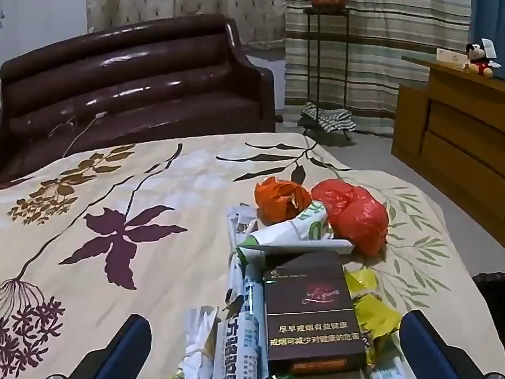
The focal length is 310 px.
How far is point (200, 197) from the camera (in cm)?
33.3
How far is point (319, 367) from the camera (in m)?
0.162
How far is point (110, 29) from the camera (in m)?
1.597
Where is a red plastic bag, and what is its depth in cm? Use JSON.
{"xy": [357, 217], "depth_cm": 24.0}
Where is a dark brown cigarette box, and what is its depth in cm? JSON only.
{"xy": [312, 326], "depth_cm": 17.3}
